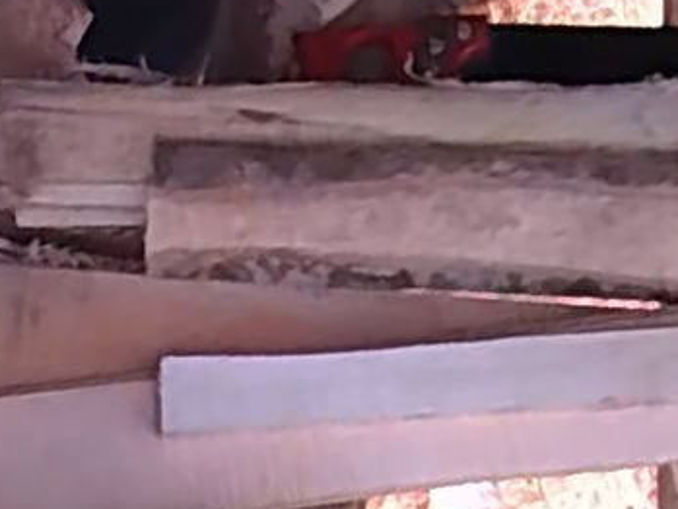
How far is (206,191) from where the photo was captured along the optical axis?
78.3 centimetres

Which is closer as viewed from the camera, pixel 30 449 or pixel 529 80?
pixel 30 449

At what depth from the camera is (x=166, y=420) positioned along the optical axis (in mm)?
733

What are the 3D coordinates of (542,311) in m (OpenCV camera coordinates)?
(0.124, 0.035, 0.803)

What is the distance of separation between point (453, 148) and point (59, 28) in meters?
0.933

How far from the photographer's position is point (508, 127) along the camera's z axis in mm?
811

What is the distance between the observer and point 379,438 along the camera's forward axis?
2.472ft

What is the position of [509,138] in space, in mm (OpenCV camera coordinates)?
(105, -71, 807)

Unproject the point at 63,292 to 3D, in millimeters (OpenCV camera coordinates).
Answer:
(-172, 24, 802)

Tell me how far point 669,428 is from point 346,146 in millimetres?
251

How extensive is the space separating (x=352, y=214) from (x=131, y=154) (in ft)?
0.465

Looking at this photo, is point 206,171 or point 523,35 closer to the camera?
point 206,171

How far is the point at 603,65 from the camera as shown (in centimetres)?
85.6

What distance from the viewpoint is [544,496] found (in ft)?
5.294

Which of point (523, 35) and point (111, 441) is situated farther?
point (523, 35)

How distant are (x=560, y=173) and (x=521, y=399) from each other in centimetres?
14.0

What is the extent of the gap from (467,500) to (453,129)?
801 millimetres

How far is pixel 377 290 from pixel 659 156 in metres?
0.190

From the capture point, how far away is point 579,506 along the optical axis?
163.6 cm

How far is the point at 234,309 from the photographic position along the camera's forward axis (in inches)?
31.46

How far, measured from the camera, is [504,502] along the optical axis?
1536mm
